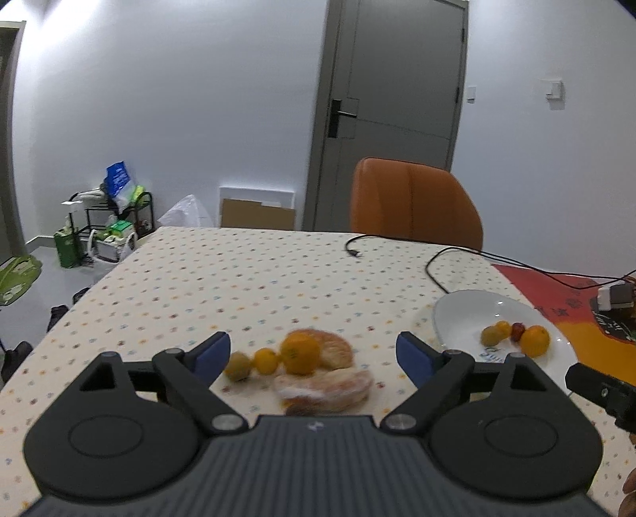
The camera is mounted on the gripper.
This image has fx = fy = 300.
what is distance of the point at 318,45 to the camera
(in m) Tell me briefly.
1.36 metres from the camera.
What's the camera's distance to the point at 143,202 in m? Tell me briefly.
1.62 metres.
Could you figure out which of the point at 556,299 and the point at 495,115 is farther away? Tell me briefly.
Probably the point at 495,115.
